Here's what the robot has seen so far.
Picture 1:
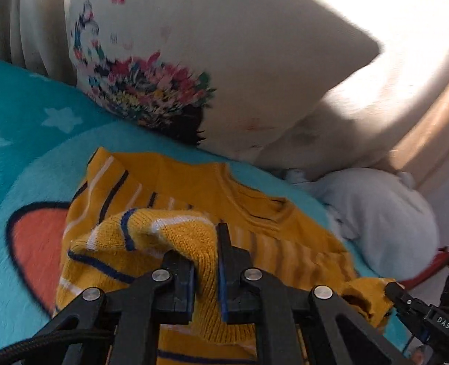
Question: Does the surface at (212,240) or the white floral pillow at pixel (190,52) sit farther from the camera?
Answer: the white floral pillow at pixel (190,52)

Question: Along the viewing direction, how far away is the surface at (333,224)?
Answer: 0.437 metres

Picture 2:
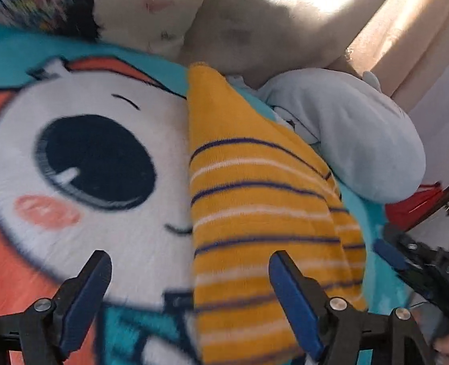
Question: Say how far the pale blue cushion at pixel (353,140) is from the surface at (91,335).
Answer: 0.424 metres

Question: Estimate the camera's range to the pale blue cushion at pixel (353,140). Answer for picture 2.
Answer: 0.369 metres

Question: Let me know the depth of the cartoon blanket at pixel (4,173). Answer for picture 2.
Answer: 0.125 metres

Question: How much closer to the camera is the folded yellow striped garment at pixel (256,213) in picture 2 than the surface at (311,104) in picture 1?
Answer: 0.088 metres

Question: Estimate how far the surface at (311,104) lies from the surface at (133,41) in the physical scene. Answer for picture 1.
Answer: 0.219 metres

